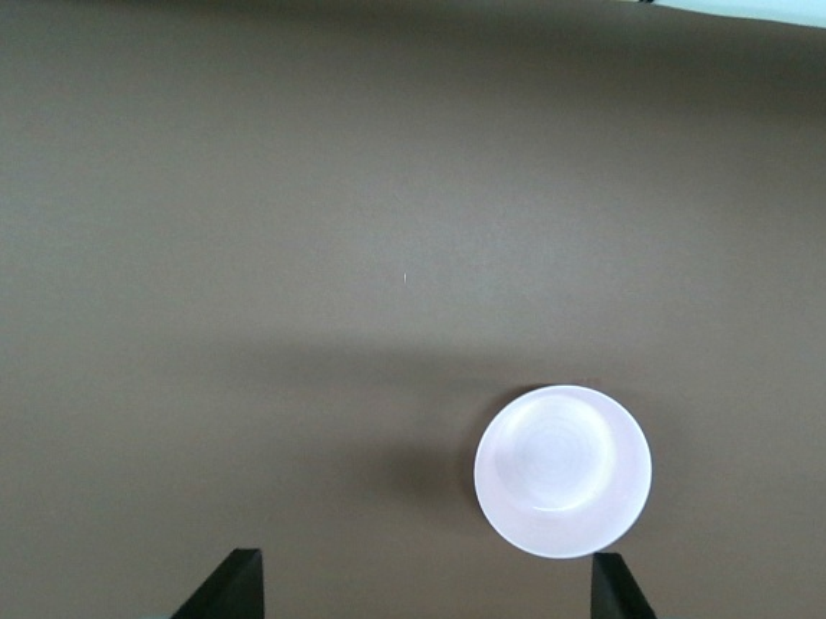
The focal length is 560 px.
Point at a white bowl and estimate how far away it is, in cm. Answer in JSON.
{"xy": [564, 464], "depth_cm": 41.7}
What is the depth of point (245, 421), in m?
0.41
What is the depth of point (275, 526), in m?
0.42
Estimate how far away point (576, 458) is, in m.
0.42
